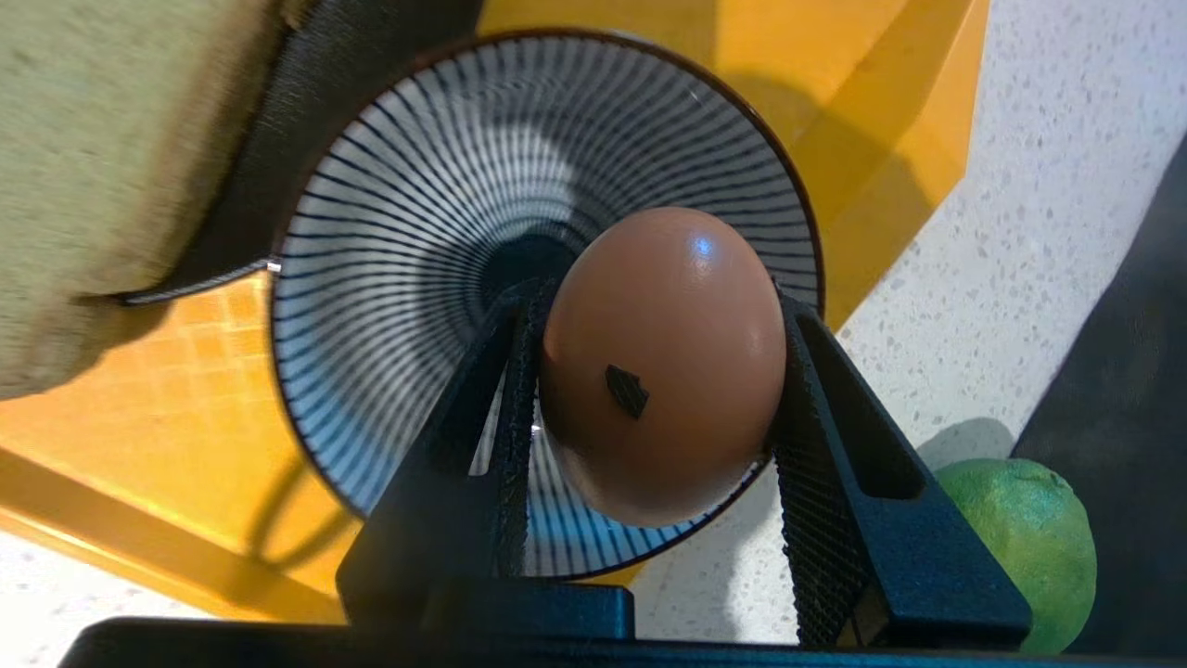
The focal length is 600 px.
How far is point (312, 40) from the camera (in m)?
0.14
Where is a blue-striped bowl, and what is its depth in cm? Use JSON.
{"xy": [554, 131], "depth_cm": 13.6}
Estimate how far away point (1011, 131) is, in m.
0.21
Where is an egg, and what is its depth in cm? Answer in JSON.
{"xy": [665, 341], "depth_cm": 8.8}
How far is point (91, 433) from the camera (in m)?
0.16
